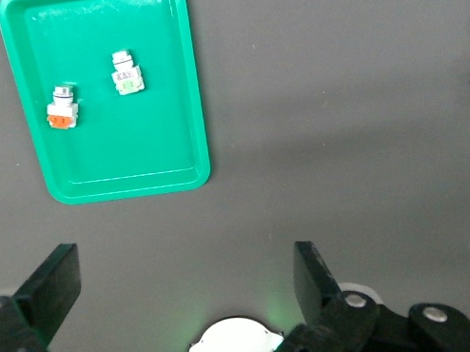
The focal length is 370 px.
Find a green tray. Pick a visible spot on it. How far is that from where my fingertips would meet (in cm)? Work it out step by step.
Where the fingertips would meet: pixel (188, 267), depth: about 16.4 cm
Green tray: pixel (135, 145), depth: about 59.7 cm
Ahead = object depth - fingertip depth = 59.7 - 16.4 = 43.3 cm
Right of the fingertips: about -11.2 cm
Down from the fingertips: about -3.4 cm
Straight-line distance = sqrt(ahead^2 + right^2 + down^2) = sqrt(43.3^2 + (-11.2)^2 + (-3.4)^2) = 44.9 cm
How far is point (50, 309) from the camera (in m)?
0.125
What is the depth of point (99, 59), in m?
0.556
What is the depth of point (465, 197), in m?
0.635
